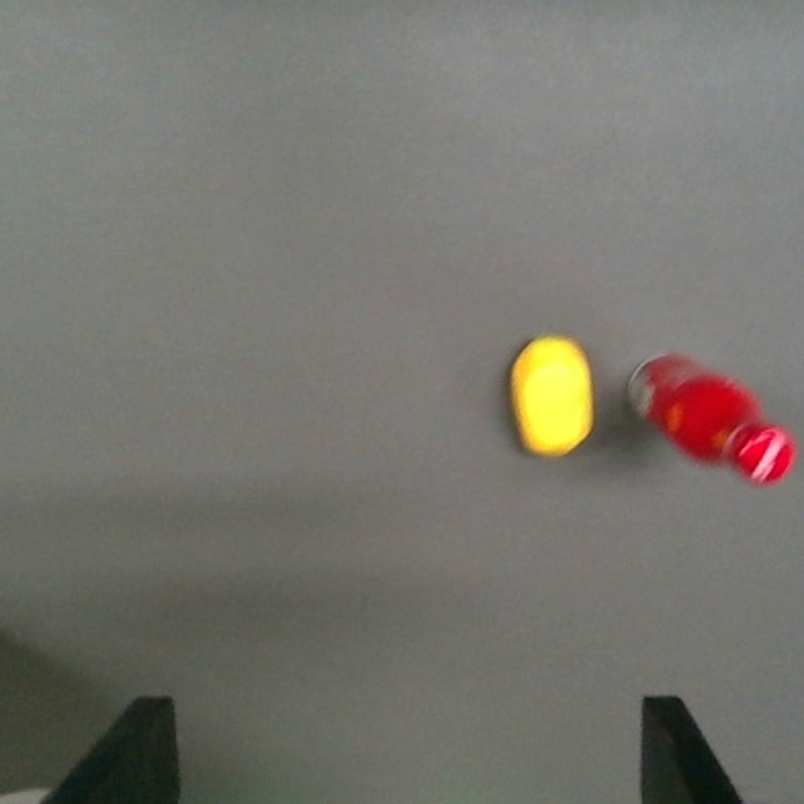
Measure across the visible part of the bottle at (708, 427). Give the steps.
True size ≈ 5.0 cm
Endpoints: (693, 457), (732, 380)
Size in the image = √((732 - 693)² + (457 - 380)²) = 86 px
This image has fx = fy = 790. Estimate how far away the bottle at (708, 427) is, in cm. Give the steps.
Distance = focal length × true size / size in the image = 790 × 5.0 / 86 = 45.9 cm
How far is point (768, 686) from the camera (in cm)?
61.8
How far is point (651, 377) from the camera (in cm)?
52.3
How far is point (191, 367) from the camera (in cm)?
54.1
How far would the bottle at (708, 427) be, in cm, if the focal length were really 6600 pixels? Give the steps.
Distance = focal length × true size / size in the image = 6600 × 5.0 / 86 = 383.7 cm
